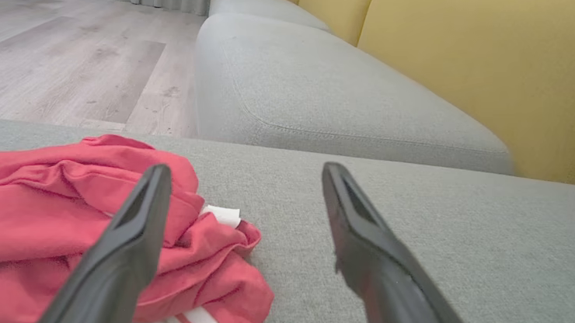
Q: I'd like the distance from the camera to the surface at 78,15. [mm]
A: 2366 millimeters
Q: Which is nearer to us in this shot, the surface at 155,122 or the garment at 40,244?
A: The garment at 40,244
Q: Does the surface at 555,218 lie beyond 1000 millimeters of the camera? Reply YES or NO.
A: NO
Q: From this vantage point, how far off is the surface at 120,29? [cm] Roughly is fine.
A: 228 centimeters
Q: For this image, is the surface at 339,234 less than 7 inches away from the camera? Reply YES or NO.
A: YES
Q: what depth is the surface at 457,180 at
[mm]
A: 464 millimeters
